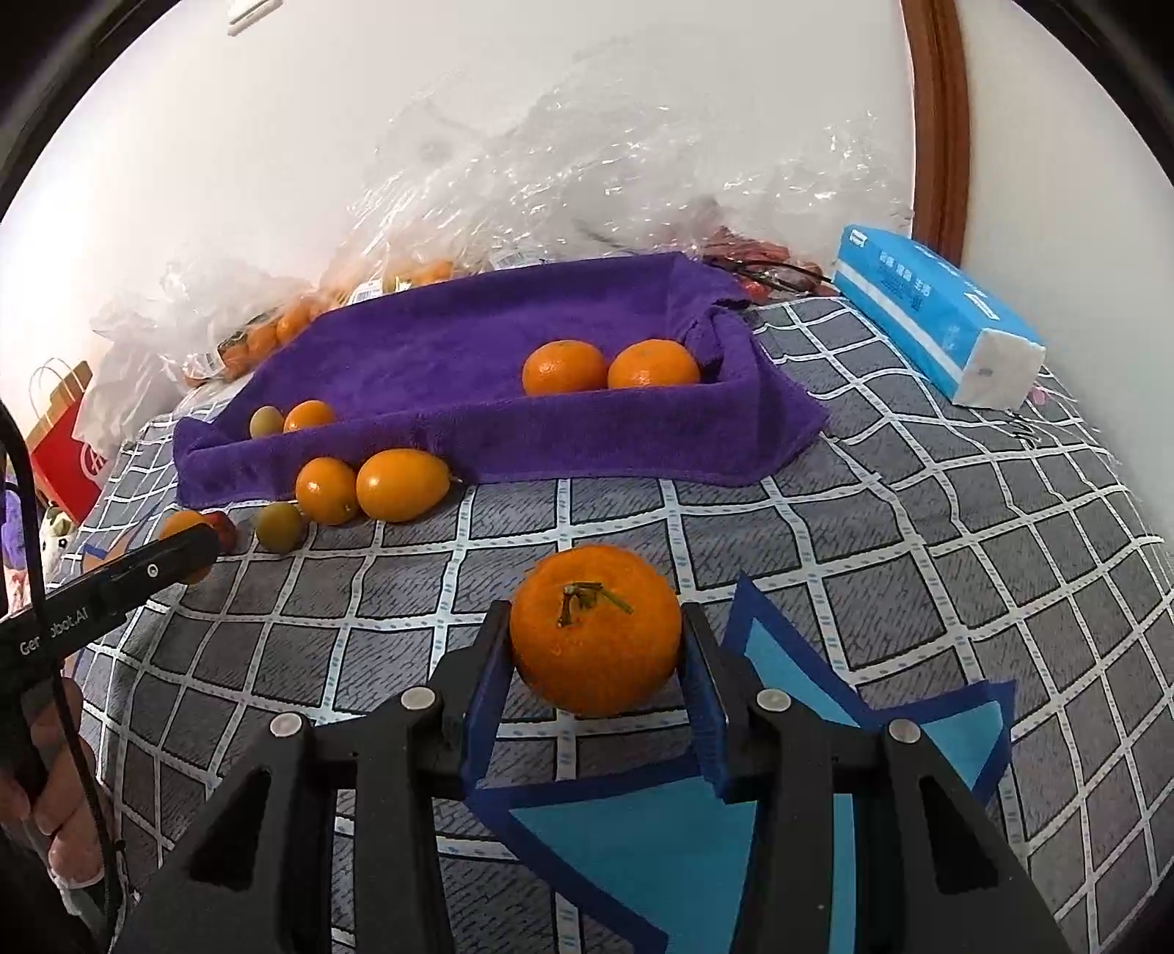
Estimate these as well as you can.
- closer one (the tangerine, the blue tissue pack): The tangerine
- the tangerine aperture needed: 4.0 cm
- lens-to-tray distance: 29.9 cm
